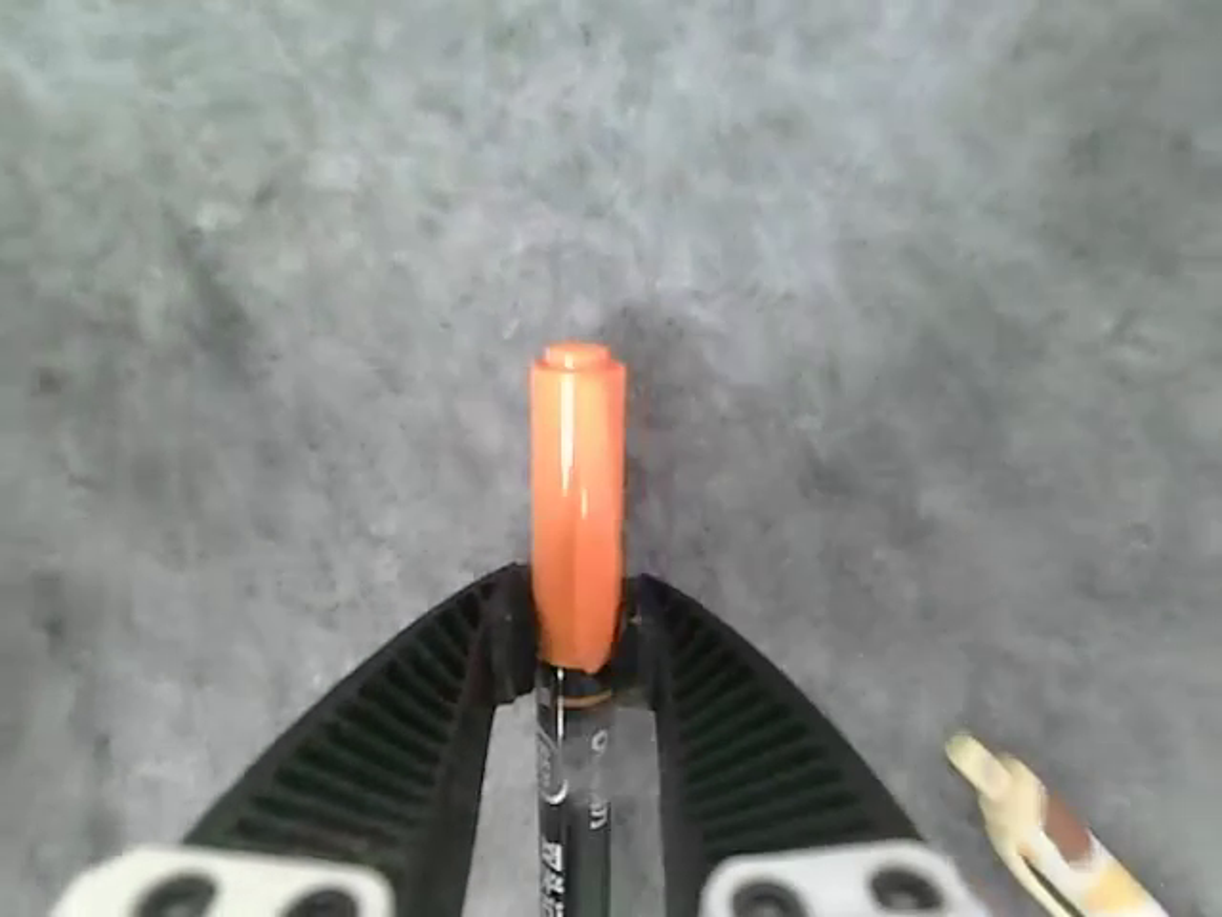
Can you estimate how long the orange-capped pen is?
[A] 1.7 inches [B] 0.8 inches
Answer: A
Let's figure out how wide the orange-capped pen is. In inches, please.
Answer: 0.5 inches
